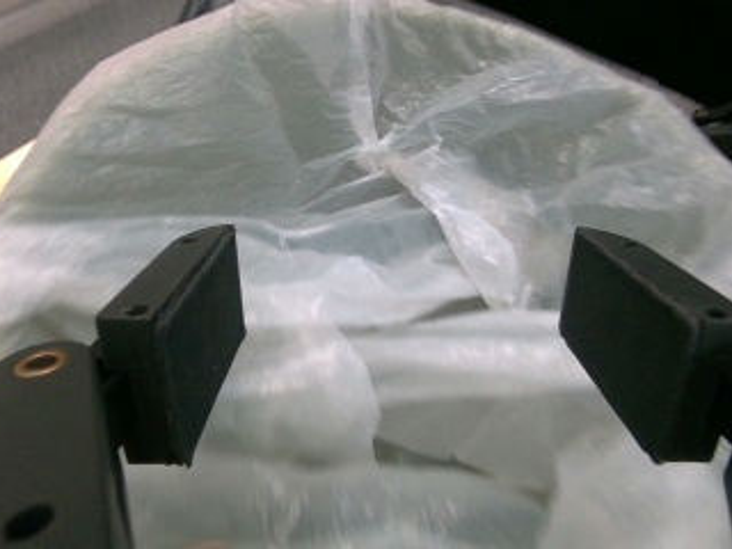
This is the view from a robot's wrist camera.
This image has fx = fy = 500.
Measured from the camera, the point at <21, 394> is 2.5 inches away.
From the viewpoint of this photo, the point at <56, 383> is 2.6 inches away.
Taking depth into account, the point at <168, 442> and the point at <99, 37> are 66.9 inches apart.
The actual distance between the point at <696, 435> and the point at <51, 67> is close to 66.0 inches.
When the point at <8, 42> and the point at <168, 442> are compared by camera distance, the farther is the point at <8, 42>.
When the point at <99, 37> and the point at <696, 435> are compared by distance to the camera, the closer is the point at <696, 435>.
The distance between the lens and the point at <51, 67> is 53.4 inches.
